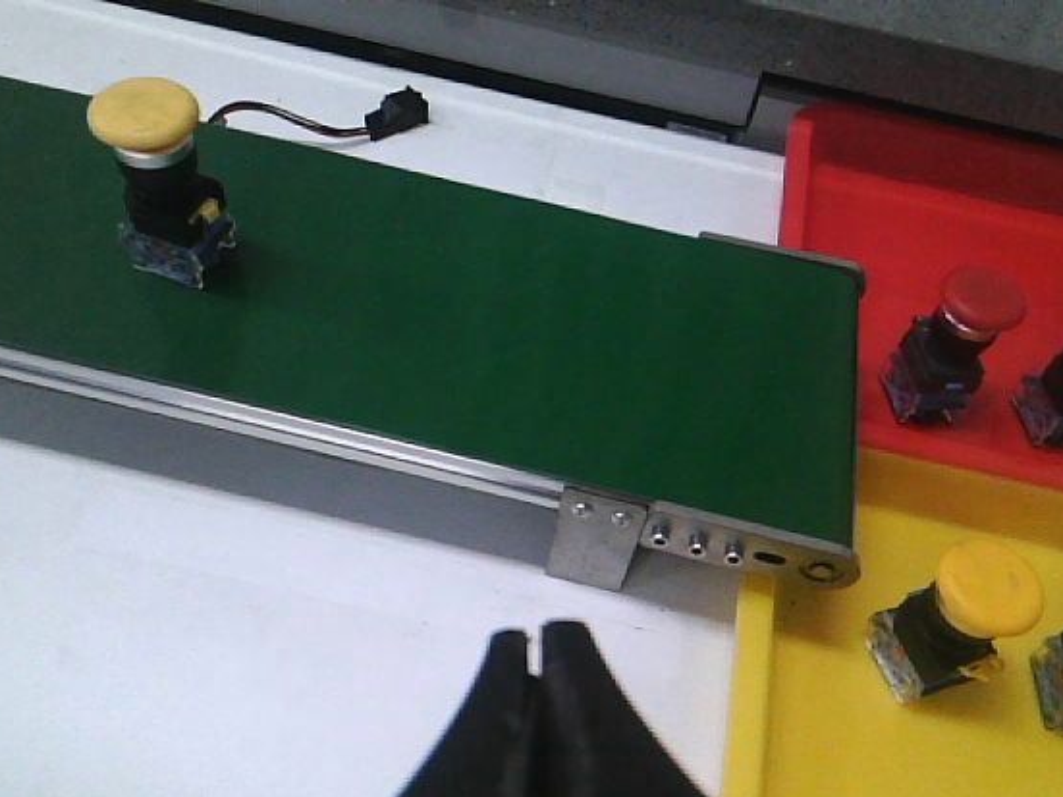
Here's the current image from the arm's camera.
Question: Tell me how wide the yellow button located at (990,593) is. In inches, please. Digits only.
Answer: 1.5

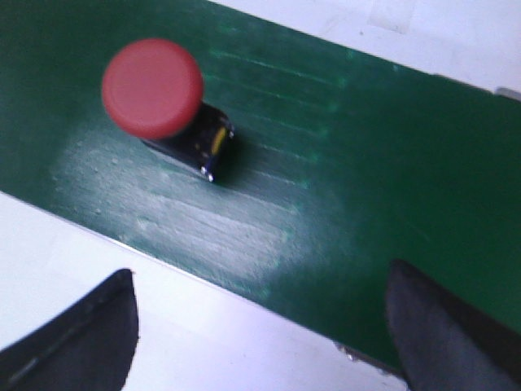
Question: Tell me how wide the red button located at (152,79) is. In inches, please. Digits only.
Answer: 1.4

